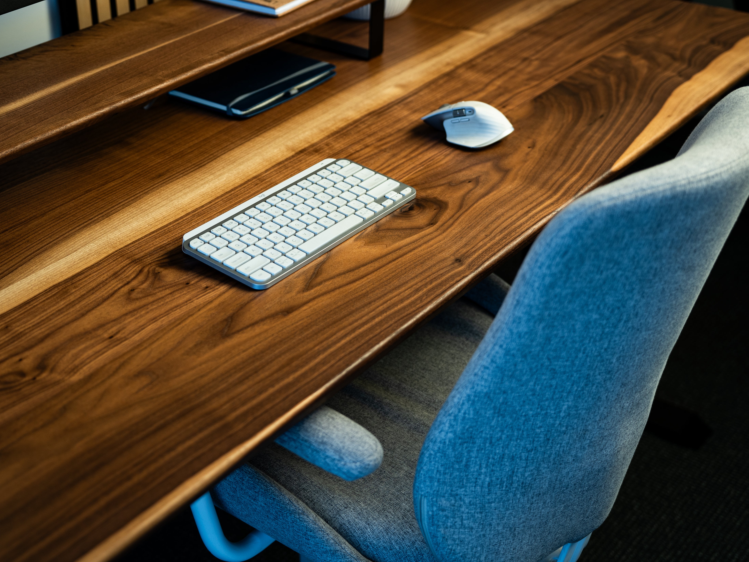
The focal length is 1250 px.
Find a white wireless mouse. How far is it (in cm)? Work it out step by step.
Location: (470, 123)
Edges: (422, 117), (514, 129)
Size in the image = √((514 − 422)² + (129 − 117)²) = 93 px
True size ≈ 12.6 cm
Depth = focal length × true size / size in the image = 1250 × 12.6 / 93 = 169.4 cm
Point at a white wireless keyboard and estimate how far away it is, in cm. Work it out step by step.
Location: (296, 220)
Edges: (198, 259), (405, 184)
Size in the image = √((405 − 198)² + (259 − 184)²) = 220 px
True size ≈ 27.0 cm
Depth = focal length × true size / size in the image = 1250 × 27.0 / 220 = 153.4 cm
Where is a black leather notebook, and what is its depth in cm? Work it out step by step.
Location: (256, 82)
Edges: (171, 95), (334, 66)
Size in the image = √((334 − 171)² + (95 − 66)²) = 166 px
True size ≈ 24.7 cm
Depth = focal length × true size / size in the image = 1250 × 24.7 / 166 = 186.0 cm
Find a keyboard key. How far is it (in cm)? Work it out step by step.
Location: (331, 233)
Edges: (301, 249), (361, 217)
Size in the image = √((361 − 301)² + (249 − 217)²) = 68 px
True size ≈ 8.3 cm
Depth = focal length × true size / size in the image = 1250 × 8.3 / 68 = 152.6 cm
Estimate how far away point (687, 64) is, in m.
1.917
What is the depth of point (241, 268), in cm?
146.7
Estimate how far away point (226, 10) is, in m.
1.869
